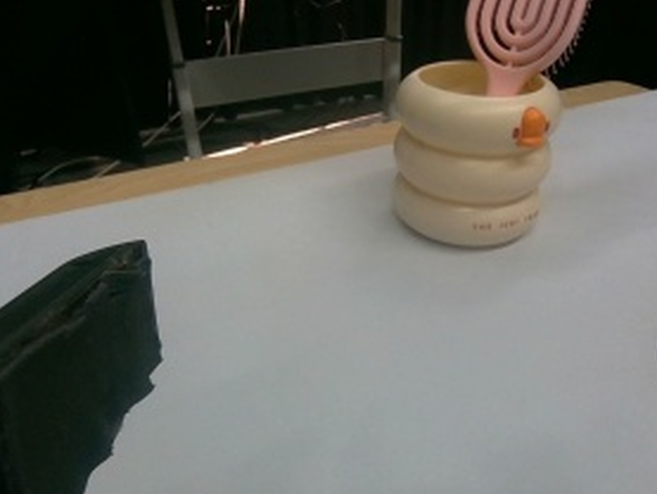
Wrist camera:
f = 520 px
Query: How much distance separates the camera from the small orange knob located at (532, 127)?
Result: 0.278 m.
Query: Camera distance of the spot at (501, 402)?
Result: 0.230 m.
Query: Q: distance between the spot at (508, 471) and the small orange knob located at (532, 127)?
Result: 0.179 m.
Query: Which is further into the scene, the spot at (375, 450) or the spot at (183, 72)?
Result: The spot at (183, 72).
